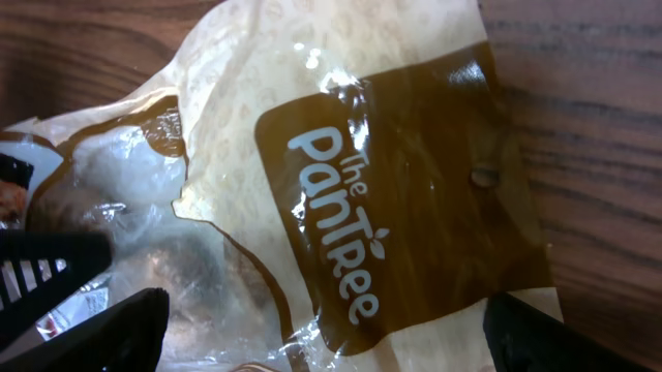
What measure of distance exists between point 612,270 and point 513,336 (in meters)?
0.032

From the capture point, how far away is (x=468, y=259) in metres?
0.094

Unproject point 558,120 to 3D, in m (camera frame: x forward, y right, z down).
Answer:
(0.083, 0.058, -0.016)

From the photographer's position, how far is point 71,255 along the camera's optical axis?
0.133 meters

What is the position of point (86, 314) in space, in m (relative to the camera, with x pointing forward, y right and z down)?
(0.153, -0.111, 0.060)

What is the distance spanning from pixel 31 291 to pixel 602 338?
0.605 feet

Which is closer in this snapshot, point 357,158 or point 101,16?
point 357,158

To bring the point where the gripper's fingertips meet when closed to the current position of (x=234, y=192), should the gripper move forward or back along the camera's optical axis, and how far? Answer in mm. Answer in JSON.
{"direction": "forward", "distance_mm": 18}

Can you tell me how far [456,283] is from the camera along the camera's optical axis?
9.6 cm

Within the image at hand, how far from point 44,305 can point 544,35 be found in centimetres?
18.5

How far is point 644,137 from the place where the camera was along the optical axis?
0.077 metres

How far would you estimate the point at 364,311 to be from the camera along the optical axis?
0.102 m

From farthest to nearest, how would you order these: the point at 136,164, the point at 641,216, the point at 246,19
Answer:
the point at 136,164 → the point at 246,19 → the point at 641,216

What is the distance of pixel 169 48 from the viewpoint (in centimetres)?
13.0

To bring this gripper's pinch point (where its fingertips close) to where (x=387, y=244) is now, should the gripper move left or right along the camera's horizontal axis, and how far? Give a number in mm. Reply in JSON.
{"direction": "right", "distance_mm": 18}

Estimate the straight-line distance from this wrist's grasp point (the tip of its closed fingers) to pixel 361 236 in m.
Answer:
0.023

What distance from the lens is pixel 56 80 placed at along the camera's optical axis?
0.165 m

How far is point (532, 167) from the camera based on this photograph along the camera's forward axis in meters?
0.088

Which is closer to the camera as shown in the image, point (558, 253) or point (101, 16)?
point (558, 253)

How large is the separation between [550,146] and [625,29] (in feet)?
0.094

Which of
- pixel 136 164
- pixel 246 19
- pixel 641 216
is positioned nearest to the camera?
pixel 641 216

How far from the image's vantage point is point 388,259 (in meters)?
0.099

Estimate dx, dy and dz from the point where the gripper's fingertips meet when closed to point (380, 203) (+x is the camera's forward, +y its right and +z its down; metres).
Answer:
(0.003, 0.015, -0.029)

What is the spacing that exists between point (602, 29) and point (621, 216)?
0.045 metres

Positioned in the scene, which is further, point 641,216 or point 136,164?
point 136,164

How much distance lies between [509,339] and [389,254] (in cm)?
3.6

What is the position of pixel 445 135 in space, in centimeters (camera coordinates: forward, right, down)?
(9.2, 3.2, -1.3)
